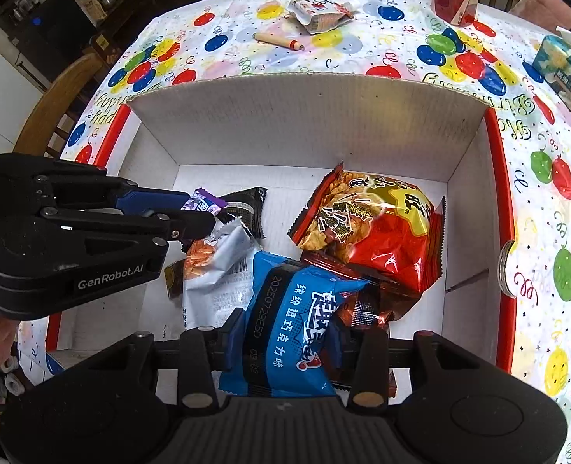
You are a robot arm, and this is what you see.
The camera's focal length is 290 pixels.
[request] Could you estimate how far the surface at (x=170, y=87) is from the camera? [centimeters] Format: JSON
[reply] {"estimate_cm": 19.1}
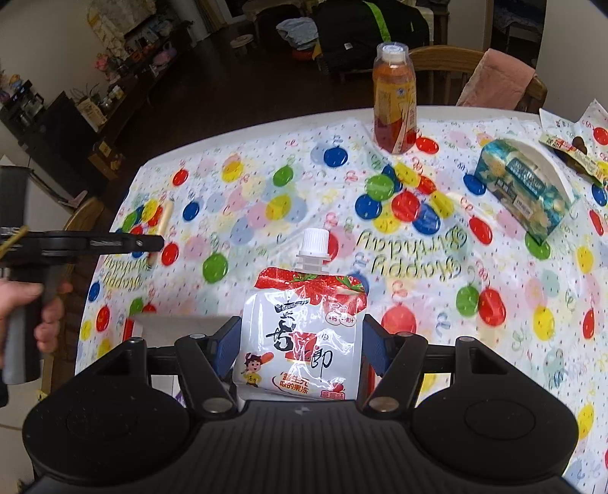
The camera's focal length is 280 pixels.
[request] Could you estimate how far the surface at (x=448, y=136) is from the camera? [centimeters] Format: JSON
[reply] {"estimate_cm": 43.7}
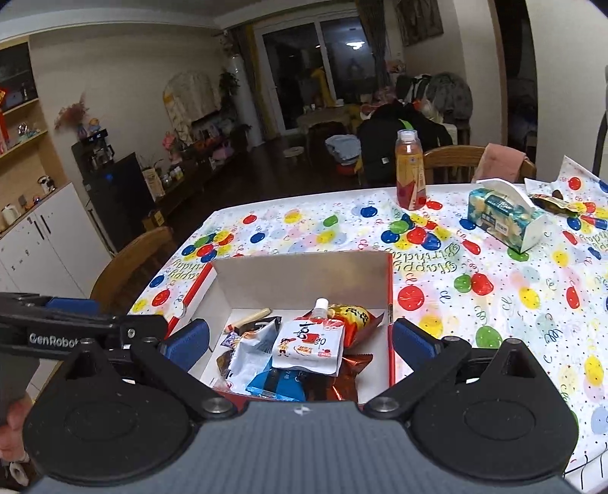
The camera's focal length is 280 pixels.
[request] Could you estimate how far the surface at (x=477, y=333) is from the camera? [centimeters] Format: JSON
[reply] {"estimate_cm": 33.8}
